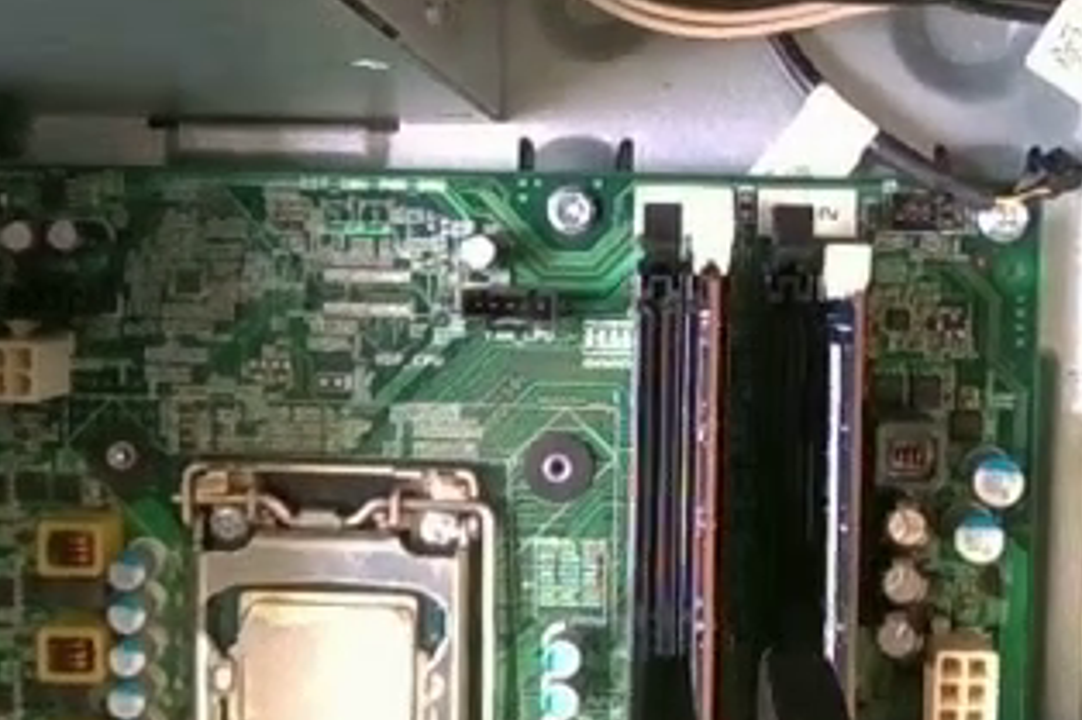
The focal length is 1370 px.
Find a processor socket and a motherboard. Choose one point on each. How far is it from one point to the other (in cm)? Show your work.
Processor socket: pixel (339, 570), depth ≈ 22.8 cm
Motherboard: pixel (105, 518), depth ≈ 23.0 cm
Offset across the image ≈ 4.1 cm
Depth offset = 23.0 − 22.8 = 0.2 cm
Distance = √(offset across the image² + depth offset²) = √(4.1² + 0.2²) = 4.1 cm
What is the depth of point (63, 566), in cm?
22.9
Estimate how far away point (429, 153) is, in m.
0.237
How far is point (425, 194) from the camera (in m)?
0.231
